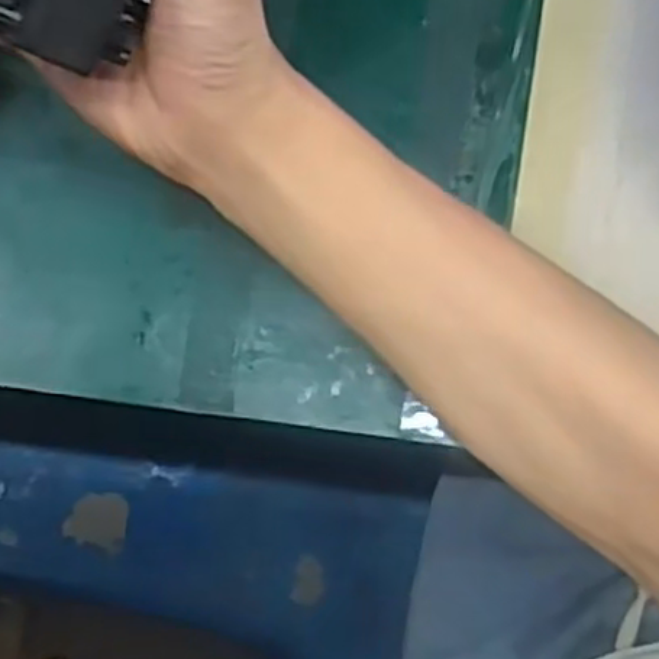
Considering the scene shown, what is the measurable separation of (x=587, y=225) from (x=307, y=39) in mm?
156

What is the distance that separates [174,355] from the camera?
1.472ft

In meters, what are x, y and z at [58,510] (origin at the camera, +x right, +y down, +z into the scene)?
(-0.312, 0.211, 1.173)

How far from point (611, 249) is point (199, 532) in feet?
2.773

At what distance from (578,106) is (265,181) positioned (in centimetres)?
17.2

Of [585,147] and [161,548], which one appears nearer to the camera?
[585,147]

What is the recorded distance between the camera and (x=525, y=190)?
0.431 metres

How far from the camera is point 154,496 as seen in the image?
1176 mm

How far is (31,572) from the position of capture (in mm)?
1153

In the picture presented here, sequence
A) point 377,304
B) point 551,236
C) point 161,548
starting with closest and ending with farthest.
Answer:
point 377,304
point 551,236
point 161,548

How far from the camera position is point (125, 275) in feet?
1.493

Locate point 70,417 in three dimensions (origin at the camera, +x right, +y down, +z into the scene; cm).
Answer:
(-30.6, 10.6, 120.3)

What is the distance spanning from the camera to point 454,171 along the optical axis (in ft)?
1.429

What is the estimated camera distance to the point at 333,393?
428 millimetres

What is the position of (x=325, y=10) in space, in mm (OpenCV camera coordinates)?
(-1, -149, 456)

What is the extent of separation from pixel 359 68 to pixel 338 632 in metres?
0.816

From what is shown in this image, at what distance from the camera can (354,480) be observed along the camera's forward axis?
113.6cm

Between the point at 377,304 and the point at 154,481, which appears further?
the point at 154,481

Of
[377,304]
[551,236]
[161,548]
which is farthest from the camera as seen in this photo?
[161,548]

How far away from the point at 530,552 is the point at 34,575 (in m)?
0.759

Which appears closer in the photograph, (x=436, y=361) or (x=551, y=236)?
(x=436, y=361)

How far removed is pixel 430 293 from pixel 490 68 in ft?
0.505

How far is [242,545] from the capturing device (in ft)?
3.811
